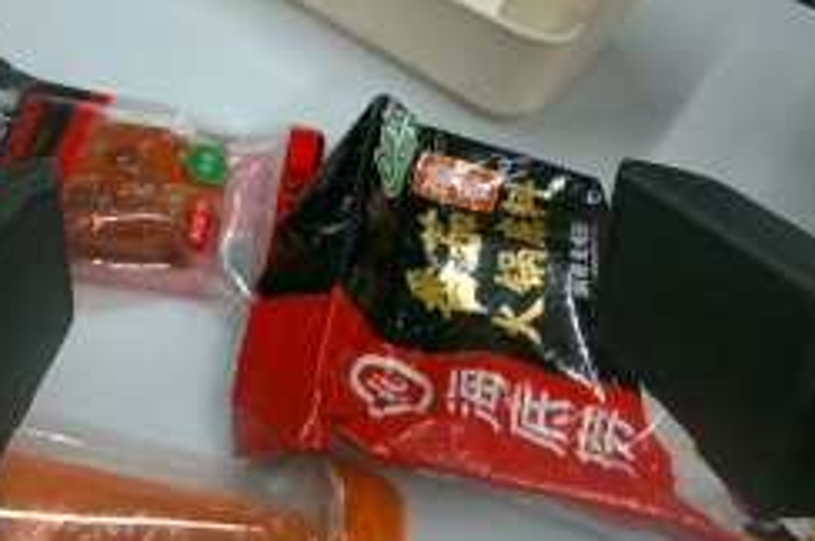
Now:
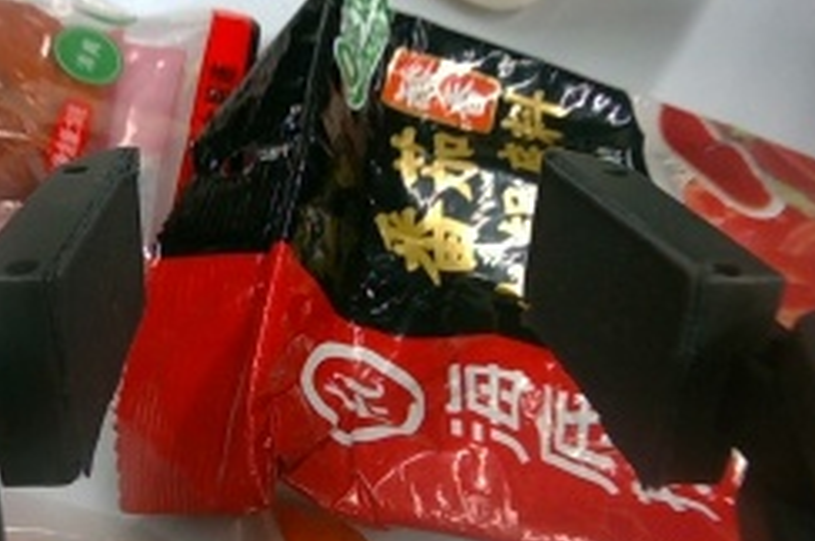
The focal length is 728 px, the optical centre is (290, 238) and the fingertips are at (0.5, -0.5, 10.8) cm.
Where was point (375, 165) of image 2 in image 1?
[406, 236]
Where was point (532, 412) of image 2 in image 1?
[508, 400]
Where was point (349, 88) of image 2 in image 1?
[386, 183]
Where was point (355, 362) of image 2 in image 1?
[387, 368]
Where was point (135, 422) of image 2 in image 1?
[243, 400]
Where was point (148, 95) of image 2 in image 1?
[246, 188]
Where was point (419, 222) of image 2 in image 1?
[436, 276]
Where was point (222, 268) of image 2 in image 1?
[298, 305]
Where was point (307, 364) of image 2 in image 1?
[354, 367]
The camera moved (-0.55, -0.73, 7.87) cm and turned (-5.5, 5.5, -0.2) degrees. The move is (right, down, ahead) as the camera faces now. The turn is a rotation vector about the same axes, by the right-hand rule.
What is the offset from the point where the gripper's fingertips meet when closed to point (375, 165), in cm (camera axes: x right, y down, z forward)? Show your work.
In image 1: (406, 236)
Lens distortion: small
Corrected for the turn = (406, 236) rotated by (5.5, -5.5, 0.2) degrees = (336, 167)
Disparity in x = 336 - 375 = -39 px
Pixels from centre = 336 - 290 = 46 px
Depth = (focal length · move right - pixels from centre · move ahead) / disparity = (728 · (-0.55) - 46 · 7.87) / (-39) = (-400.4 - 362.02) / (-39) = -762.42 / (-39) = 19.5 cm
Right of the camera = (x - centre x) · depth / focal length = (375 - 290) · 19.5 / 728 = 2.3 cm
Down from the camera = (y - centre y) · depth / focal length = (165 - 238) · 19.5 / 728 = -2.0 cm
Offset = (right, down, depth) - fingertips = (2.3, -2.0, 19.5) - (0.5, -0.5, 10.8) = (1.8, -1.5, 8.7) cm
Between the fingers? no
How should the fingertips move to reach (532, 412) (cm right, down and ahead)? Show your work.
In image 1: (508, 400)
Lens distortion: small
Corrected for the turn = (508, 400) rotated by (5.5, -5.5, 0.2) degrees = (430, 326)
Disparity in x = 430 - 532 = -102 px
Pixels from centre = 430 - 290 = 140 px
Depth = (focal length · move right - pixels from centre · move ahead) / disparity = (728 · (-0.55) - 140 · 7.87) / (-102) = (-400.4 - 1101.8) / (-102) = -1502.2 / (-102) = 14.7 cm
Right of the camera = (x - centre x) · depth / focal length = (532 - 290) · 14.7 / 728 = 4.9 cm
Down from the camera = (y - centre y) · depth / focal length = (412 - 238) · 14.7 / 728 = 3.5 cm
Offset = (right, down, depth) - fingertips = (4.9, 3.5, 14.7) - (0.5, -0.5, 10.8) = (4.4, 4.0, 3.9) cm
Between the fingers? no
